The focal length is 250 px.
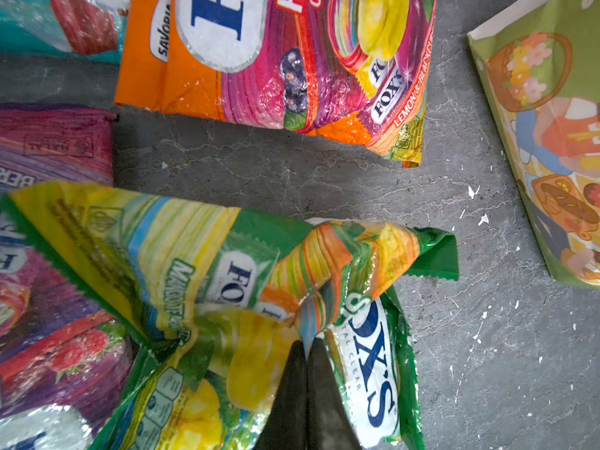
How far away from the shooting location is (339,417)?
0.063 metres

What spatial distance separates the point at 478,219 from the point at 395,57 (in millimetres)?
136

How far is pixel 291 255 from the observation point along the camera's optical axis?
87 mm

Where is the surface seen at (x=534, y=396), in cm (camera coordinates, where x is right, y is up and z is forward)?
(21.4, -14.6, 22.7)

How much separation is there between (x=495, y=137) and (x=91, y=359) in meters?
0.277

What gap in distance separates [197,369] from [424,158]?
0.174 meters

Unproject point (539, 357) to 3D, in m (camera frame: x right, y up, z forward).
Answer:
(0.217, -0.112, 0.224)

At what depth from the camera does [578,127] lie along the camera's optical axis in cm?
13.4

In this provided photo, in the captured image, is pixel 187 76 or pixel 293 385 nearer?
pixel 293 385

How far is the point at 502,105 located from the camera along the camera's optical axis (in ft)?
0.539

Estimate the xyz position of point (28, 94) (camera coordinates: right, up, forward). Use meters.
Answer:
(-0.123, 0.055, 0.116)

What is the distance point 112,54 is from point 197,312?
4.47 inches

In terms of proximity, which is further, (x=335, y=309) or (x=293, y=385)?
(x=335, y=309)

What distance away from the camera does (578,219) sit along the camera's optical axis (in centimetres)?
15.8

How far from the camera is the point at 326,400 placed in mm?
66

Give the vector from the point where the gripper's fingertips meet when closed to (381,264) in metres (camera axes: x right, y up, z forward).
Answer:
(0.029, 0.032, 0.001)

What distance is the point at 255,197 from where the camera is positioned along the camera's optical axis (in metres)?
0.146

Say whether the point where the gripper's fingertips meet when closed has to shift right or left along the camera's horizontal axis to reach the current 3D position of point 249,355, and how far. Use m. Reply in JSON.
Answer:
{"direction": "left", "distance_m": 0.021}

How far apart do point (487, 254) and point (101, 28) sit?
26.9 centimetres

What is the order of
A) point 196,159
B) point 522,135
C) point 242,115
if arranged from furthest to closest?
1. point 522,135
2. point 196,159
3. point 242,115

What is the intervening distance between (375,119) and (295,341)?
4.24 inches

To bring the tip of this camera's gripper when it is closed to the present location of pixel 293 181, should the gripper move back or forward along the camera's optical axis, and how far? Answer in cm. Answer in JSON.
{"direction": "forward", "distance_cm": 5.4}

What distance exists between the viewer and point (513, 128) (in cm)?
16.5

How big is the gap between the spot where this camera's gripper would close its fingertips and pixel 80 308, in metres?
0.095

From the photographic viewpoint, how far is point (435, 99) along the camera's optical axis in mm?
170

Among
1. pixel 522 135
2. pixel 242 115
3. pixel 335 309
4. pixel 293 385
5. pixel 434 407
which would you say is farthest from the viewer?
pixel 434 407

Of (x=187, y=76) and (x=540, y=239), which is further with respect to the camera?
(x=540, y=239)
